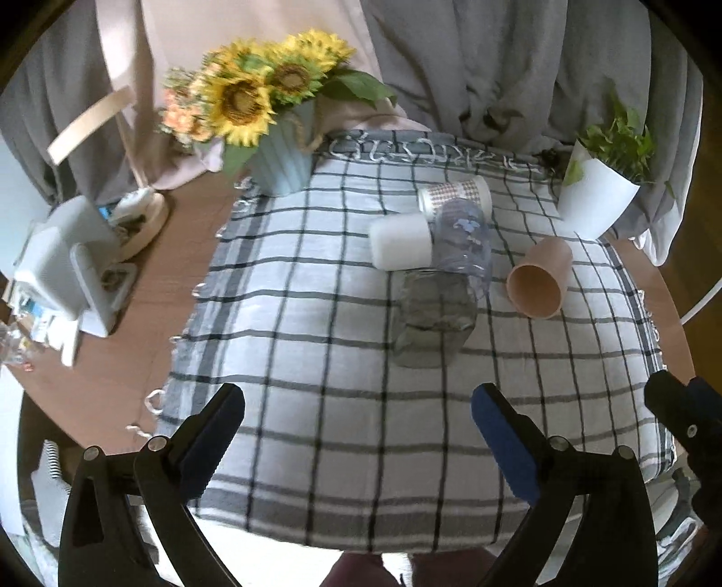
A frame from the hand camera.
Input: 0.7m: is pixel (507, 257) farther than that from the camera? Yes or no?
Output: No
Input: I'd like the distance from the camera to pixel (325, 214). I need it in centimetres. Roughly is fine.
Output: ~40cm
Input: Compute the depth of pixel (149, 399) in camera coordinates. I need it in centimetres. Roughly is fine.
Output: ~26cm
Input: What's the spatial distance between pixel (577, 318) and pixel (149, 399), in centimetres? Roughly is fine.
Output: ~56cm
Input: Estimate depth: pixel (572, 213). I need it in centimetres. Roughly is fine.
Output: ~37cm
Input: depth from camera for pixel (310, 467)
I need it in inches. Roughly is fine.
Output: ~9in
